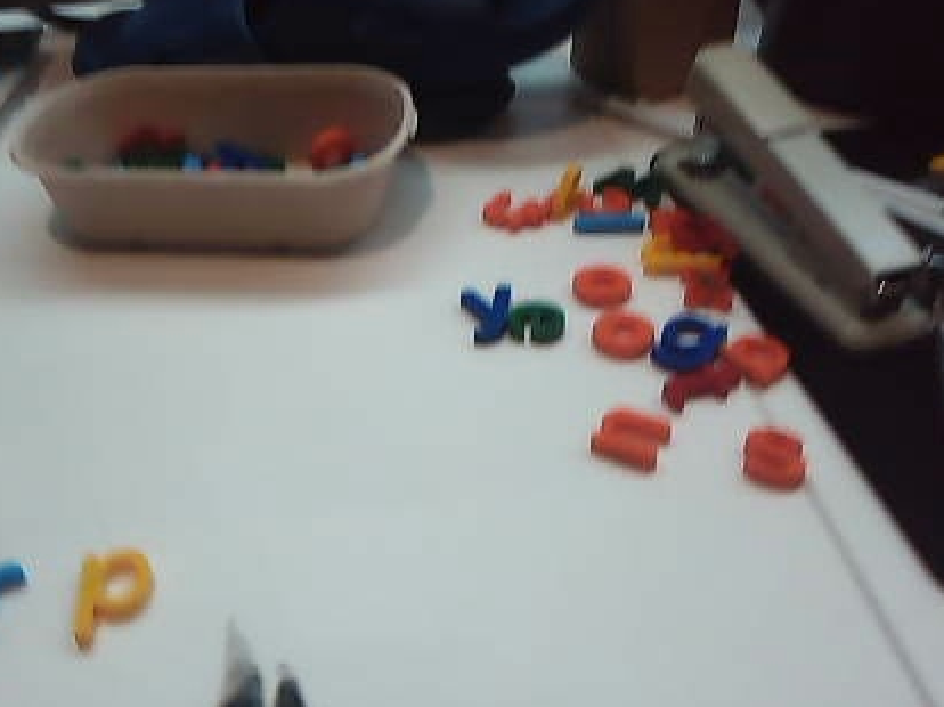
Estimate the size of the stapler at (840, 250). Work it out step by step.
Physical span ≈ 14.4 cm
Edge pixels: (693, 104), (924, 334)
Apparent span = √((924 − 693)² + (334 − 104)²) = 326 px
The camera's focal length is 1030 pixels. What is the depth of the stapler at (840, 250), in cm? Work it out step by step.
Depth = focal length × physical span ÷ apparent span = 1030 × 14.4 ÷ 326 = 45.5 cm
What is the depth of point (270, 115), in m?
0.540
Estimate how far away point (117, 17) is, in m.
0.641
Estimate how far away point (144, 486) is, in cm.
37.0
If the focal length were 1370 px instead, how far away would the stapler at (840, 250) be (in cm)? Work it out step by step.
Depth = focal length × physical span ÷ apparent span = 1370 × 14.4 ÷ 326 = 60.5 cm
